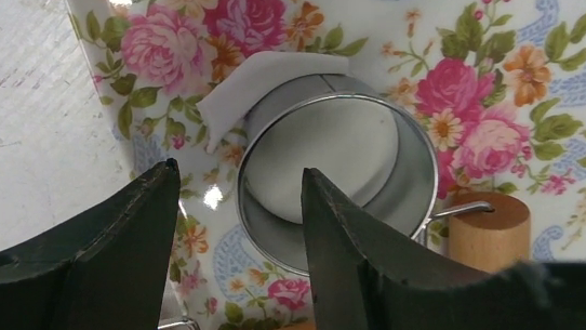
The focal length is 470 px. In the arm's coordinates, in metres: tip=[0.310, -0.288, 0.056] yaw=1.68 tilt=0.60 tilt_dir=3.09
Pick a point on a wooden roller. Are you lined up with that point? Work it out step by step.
Wooden roller: at (490, 235)
Where the gripper would land if lowered straight down: (231, 136)
Offset right in the picture ≈ 0.098 m
Offset up in the picture ≈ -0.034 m
Picture right, in the arm's axes = (cos(yaw), sin(yaw)) = (cos(1.68), sin(1.68)) = (-0.109, 0.994)
Picture up, in the arm's axes = (-sin(yaw), cos(yaw)) = (-0.994, -0.109)
Move = offset right × picture right + offset up × picture up = 0.098 × (-0.109, 0.994) + (-0.034) × (-0.994, -0.109) = (0.023, 0.101) m
Goal = tip + move = (0.310, -0.288) + (0.023, 0.101) = (0.333, -0.187) m
Distance to move = √(0.023² + 0.101²) = 0.104 m
Lined up (within 0.02 m)? 0.104 ≥ 0.02, so no
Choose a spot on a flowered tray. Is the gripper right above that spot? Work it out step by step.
Flowered tray: at (493, 7)
Where the gripper would land if lowered straight down: (231, 136)
Offset right in the picture ≈ 0.103 m
Offset up in the picture ≈ 0.051 m
Picture right, in the arm's axes = (cos(yaw), sin(yaw)) = (cos(1.68), sin(1.68)) = (-0.109, 0.994)
Picture up, in the arm's axes = (-sin(yaw), cos(yaw)) = (-0.994, -0.109)
Move = offset right × picture right + offset up × picture up = 0.103 × (-0.109, 0.994) + 0.051 × (-0.994, -0.109) = (-0.062, 0.097) m
Goal = tip + move = (0.310, -0.288) + (-0.062, 0.097) = (0.248, -0.191) m
Distance to move = √((-0.062)² + 0.097²) = 0.115 m
Lined up (within 0.02 m)? 0.115 ≥ 0.02, so no
